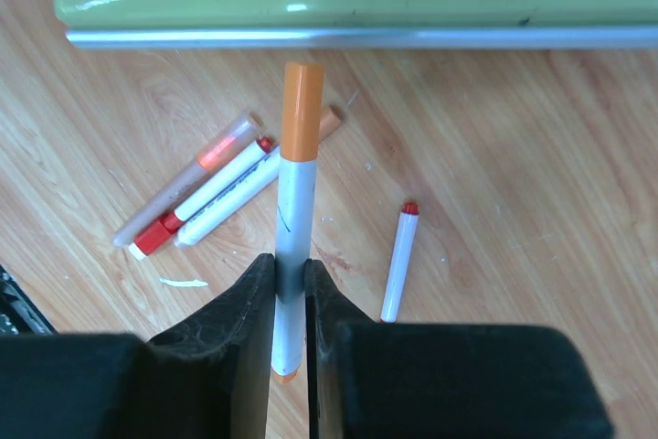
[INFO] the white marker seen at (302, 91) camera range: 12.0 cm
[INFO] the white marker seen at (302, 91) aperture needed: 1.2 cm
